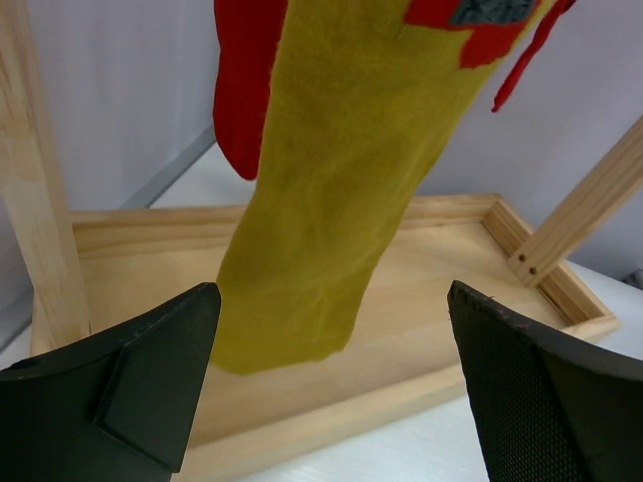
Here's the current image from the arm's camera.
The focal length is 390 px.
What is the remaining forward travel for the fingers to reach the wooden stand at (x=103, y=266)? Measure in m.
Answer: Roughly 0.130 m ahead of the tips.
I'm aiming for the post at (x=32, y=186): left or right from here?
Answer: Should be left.
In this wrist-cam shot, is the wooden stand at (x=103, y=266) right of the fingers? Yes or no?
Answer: No
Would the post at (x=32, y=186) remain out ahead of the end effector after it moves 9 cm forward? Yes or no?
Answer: No
